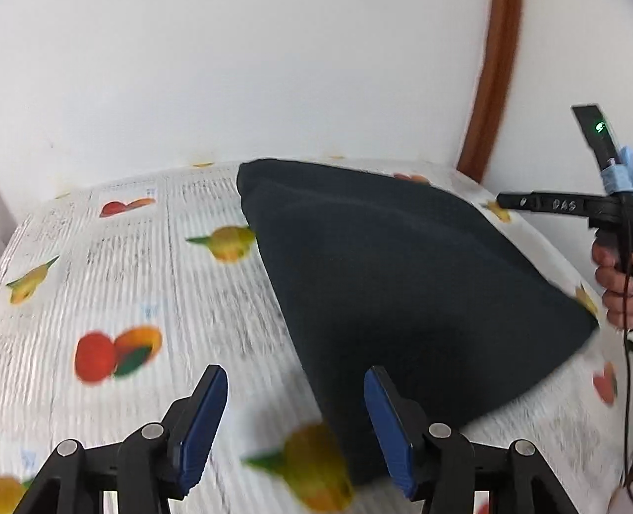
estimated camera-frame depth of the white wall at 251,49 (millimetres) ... 398
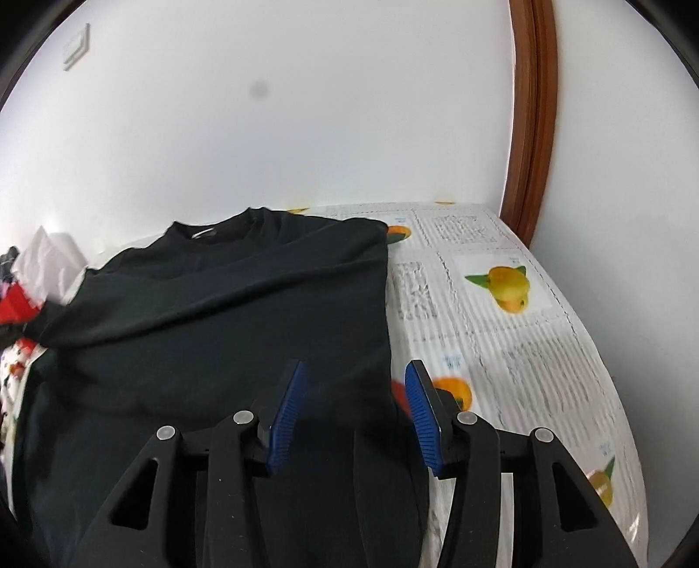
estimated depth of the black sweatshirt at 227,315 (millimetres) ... 242
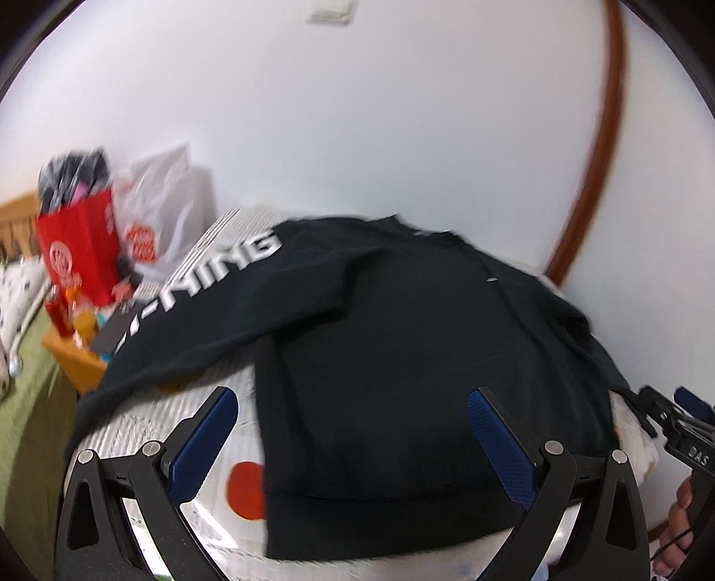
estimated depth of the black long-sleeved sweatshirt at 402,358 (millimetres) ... 306
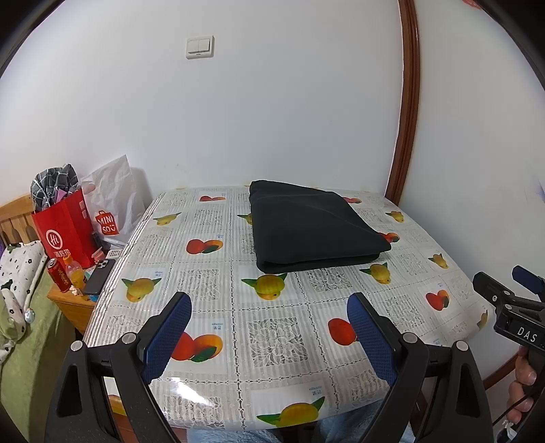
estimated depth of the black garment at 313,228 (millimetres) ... 415
